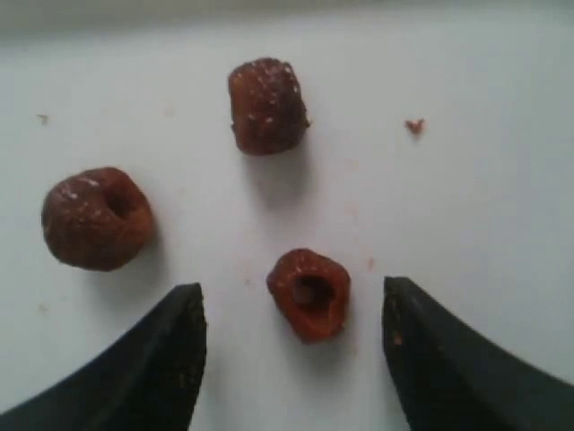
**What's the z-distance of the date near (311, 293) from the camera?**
roughly 13.0 centimetres

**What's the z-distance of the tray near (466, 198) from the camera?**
roughly 12.8 centimetres

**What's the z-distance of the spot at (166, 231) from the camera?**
roughly 13.8 centimetres

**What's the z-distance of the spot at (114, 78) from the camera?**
roughly 13.4 centimetres

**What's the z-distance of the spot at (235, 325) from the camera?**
roughly 14.0 centimetres

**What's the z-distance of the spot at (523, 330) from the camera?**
roughly 13.1 centimetres

